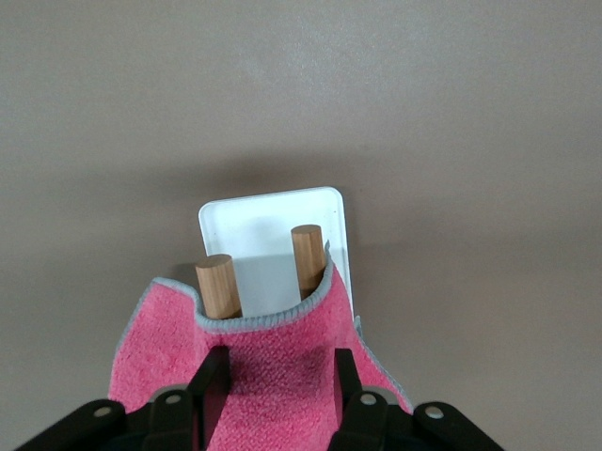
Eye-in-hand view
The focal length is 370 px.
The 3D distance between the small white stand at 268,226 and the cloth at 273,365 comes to 0.142 m.
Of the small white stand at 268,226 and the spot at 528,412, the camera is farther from the spot at 528,412.
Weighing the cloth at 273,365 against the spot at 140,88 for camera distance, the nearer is the cloth at 273,365.
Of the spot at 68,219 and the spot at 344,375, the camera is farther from the spot at 68,219.
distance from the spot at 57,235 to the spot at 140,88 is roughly 0.128 m
